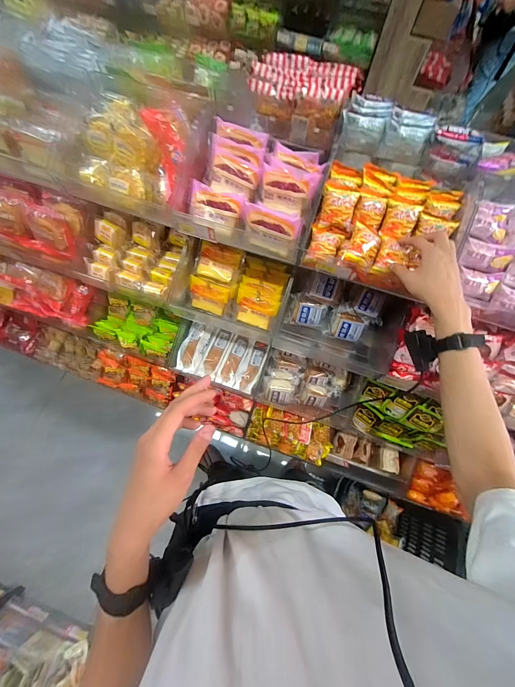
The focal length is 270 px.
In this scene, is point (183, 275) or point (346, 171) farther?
point (183, 275)

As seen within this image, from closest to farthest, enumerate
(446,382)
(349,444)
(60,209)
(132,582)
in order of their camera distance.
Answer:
1. (132,582)
2. (446,382)
3. (60,209)
4. (349,444)

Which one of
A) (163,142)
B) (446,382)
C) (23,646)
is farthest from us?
(23,646)

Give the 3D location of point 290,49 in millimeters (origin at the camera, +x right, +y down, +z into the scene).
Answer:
(222, -1980, 1819)

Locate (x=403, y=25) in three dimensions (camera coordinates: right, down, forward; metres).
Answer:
(0.846, -1.839, 1.562)

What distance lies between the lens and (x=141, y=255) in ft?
2.679

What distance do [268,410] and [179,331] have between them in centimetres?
45.0

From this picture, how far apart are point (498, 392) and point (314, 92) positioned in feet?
2.588

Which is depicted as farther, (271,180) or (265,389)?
(265,389)

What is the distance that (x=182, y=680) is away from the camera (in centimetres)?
20.1

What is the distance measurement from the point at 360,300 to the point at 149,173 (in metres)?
0.639

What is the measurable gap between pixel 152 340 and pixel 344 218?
701 millimetres

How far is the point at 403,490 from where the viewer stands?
0.985 metres

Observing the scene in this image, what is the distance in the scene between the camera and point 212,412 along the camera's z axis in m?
0.380

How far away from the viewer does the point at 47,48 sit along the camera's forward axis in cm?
73.9

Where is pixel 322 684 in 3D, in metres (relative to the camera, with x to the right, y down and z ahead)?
(0.044, 0.230, 0.182)

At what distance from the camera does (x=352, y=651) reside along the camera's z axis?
20.1 cm

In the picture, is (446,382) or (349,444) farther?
(349,444)

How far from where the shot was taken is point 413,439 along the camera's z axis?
856 mm

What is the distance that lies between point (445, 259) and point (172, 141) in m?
0.600

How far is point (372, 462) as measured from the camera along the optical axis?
1123 millimetres

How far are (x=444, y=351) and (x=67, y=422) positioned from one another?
2090mm

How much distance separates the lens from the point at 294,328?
0.883m
